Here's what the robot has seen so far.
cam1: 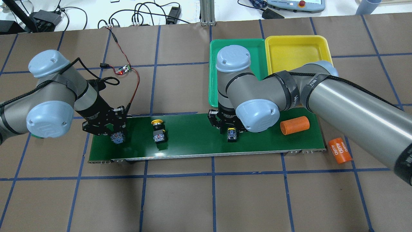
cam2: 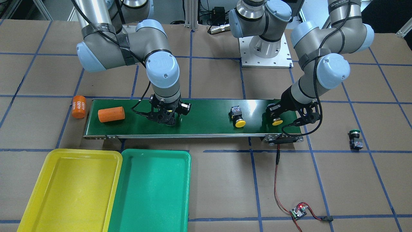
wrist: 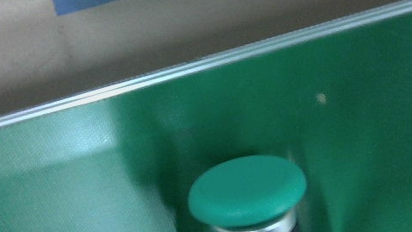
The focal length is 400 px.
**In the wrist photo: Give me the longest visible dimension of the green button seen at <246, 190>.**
4.4 centimeters

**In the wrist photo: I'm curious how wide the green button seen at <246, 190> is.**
2.7 centimeters

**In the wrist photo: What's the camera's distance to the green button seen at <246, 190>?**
14.6 centimeters

